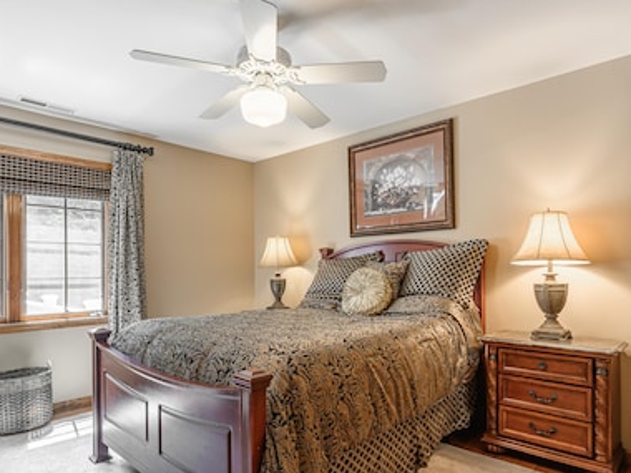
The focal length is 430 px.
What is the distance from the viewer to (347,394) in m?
1.85

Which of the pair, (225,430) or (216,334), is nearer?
(225,430)

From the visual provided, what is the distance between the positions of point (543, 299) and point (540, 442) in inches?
33.6

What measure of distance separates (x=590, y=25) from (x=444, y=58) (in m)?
0.79

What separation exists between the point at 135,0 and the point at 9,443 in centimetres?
296

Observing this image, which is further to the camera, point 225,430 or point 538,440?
point 538,440

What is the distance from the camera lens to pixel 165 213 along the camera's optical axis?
14.6ft

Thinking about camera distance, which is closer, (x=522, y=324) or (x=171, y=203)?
(x=522, y=324)

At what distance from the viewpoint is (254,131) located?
4.20 meters

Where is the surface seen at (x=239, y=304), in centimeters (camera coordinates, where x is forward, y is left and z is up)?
(511, 89, -83)

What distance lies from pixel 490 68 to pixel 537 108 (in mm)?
475

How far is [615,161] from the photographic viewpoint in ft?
8.97

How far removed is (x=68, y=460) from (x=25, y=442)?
568 mm

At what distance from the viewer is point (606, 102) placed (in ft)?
9.21

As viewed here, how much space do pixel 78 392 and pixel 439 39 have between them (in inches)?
155

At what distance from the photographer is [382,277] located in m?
3.13

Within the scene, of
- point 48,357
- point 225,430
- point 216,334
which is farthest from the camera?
point 48,357

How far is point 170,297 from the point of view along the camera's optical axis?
4.44 metres

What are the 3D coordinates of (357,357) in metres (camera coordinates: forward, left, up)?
(1.99, -0.20, -0.57)

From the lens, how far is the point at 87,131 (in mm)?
4019

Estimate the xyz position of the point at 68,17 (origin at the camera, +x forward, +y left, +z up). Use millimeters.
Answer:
(2390, 1285, 1130)

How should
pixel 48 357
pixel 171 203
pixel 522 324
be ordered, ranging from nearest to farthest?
1. pixel 522 324
2. pixel 48 357
3. pixel 171 203

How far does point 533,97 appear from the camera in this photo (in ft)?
10.3
